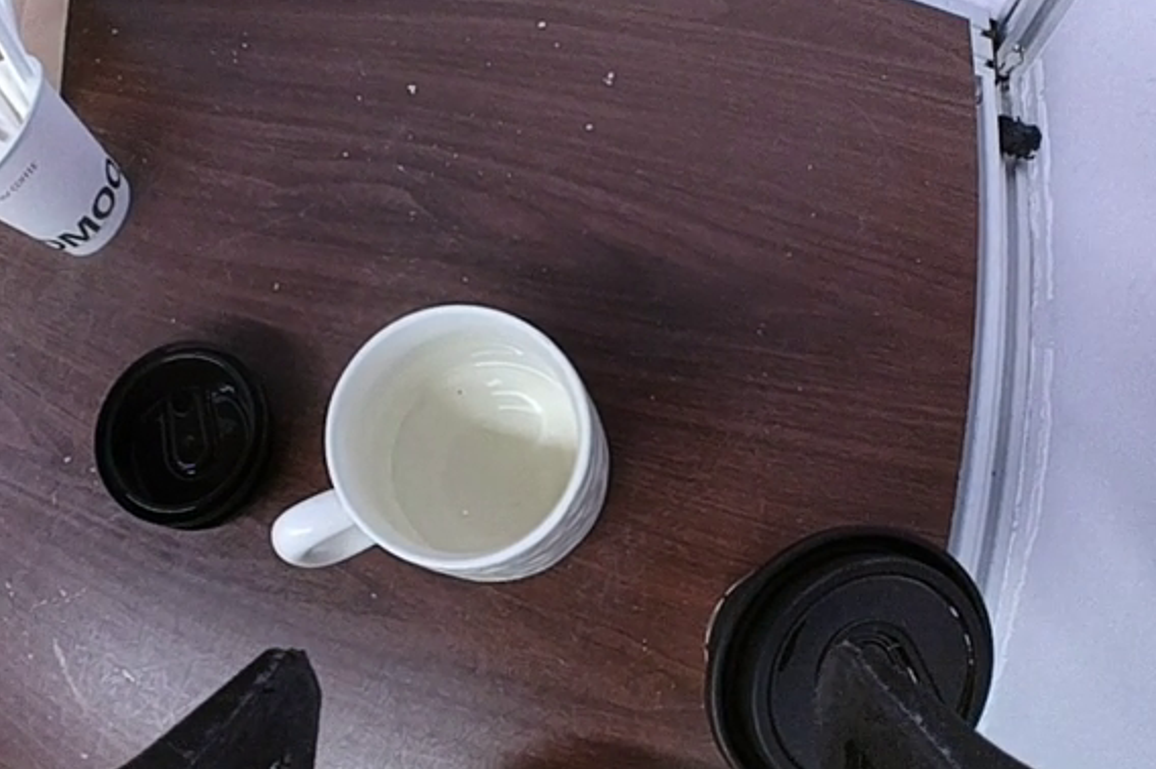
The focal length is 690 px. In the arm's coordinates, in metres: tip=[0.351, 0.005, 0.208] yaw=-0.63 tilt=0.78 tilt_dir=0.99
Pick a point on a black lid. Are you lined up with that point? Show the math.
Black lid: at (182, 444)
Spot straight below the gripper: (594, 624)
Offset right in the image ≈ -0.191 m
Offset up in the image ≈ 0.076 m
Image right, in the arm's axes = (cos(yaw), sin(yaw)) = (cos(-0.63), sin(-0.63)) = (0.808, -0.589)
Image up, in the arm's axes = (-sin(yaw), cos(yaw)) = (0.589, 0.808)
Move = offset right * image right + offset up * image up = -0.191 * (0.808, -0.589) + 0.076 * (0.589, 0.808) = (-0.110, 0.174) m
Goal = tip + move = (0.351, 0.005) + (-0.110, 0.174) = (0.241, 0.179) m
Length of the move = sqrt((-0.110)^2 + 0.174^2) = 0.206 m
Lined up (within 0.02 m)? 0.206 >= 0.02, so no
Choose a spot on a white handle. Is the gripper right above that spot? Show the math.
White handle: at (316, 536)
Spot straight below the gripper: (594, 624)
Offset right in the image ≈ -0.095 m
Offset up in the image ≈ 0.033 m
Image right, in the arm's axes = (cos(yaw), sin(yaw)) = (cos(-0.63), sin(-0.63)) = (0.808, -0.589)
Image up, in the arm's axes = (-sin(yaw), cos(yaw)) = (0.589, 0.808)
Move = offset right * image right + offset up * image up = -0.095 * (0.808, -0.589) + 0.033 * (0.589, 0.808) = (-0.057, 0.083) m
Goal = tip + move = (0.351, 0.005) + (-0.057, 0.083) = (0.294, 0.088) m
Length of the move = sqrt((-0.057)^2 + 0.083^2) = 0.101 m
Lined up (within 0.02 m)? 0.101 >= 0.02, so no
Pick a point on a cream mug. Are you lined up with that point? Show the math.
Cream mug: at (467, 446)
Spot straight below the gripper: (594, 624)
Offset right in the image ≈ -0.054 m
Offset up in the image ≈ 0.079 m
Image right, in the arm's axes = (cos(yaw), sin(yaw)) = (cos(-0.63), sin(-0.63)) = (0.808, -0.589)
Image up, in the arm's axes = (-sin(yaw), cos(yaw)) = (0.589, 0.808)
Move = offset right * image right + offset up * image up = -0.054 * (0.808, -0.589) + 0.079 * (0.589, 0.808) = (0.003, 0.096) m
Goal = tip + move = (0.351, 0.005) + (0.003, 0.096) = (0.354, 0.101) m
Length of the move = sqrt(0.003^2 + 0.096^2) = 0.096 m
Lined up (within 0.02 m)? 0.096 >= 0.02, so no
